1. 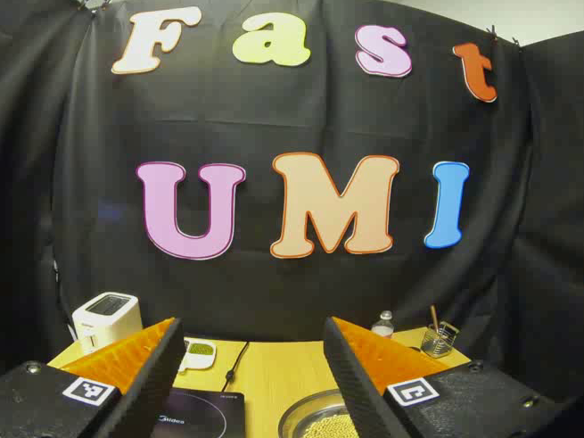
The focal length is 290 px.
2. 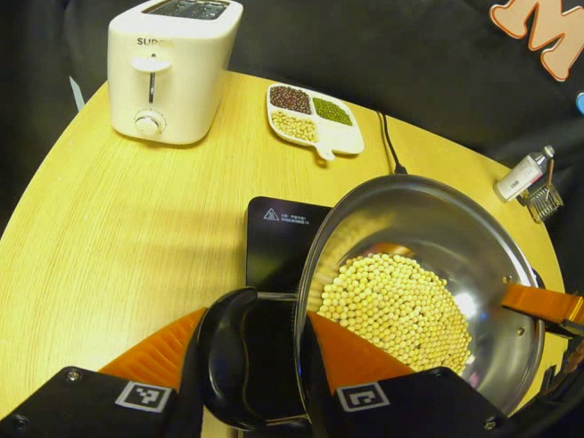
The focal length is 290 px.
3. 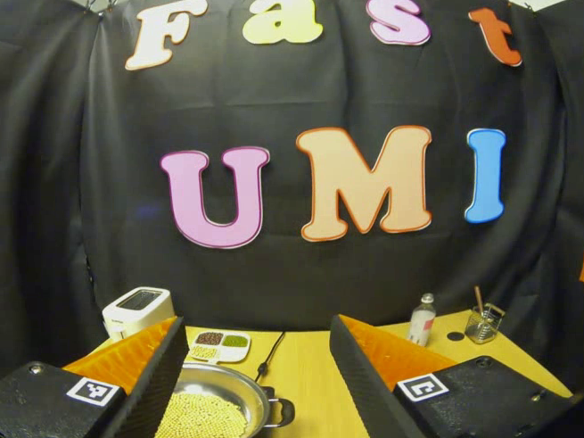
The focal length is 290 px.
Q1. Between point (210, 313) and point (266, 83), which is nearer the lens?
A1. Point (266, 83)

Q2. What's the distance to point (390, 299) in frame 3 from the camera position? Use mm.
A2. 717mm

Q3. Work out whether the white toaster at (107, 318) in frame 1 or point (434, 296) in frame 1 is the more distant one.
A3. Point (434, 296) in frame 1

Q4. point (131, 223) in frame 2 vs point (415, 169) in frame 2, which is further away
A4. Point (415, 169) in frame 2

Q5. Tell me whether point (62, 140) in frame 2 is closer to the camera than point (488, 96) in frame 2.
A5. Yes

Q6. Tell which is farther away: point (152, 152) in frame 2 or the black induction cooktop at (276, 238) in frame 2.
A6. Point (152, 152) in frame 2

